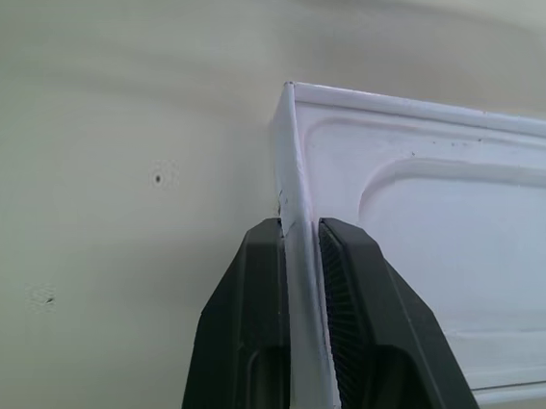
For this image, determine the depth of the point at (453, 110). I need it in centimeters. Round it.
about 13 cm

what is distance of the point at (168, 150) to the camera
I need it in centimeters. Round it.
about 12 cm

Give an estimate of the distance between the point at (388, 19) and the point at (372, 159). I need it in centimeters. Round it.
about 11 cm

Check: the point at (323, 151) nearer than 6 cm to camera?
no

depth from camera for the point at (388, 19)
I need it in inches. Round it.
about 7 in

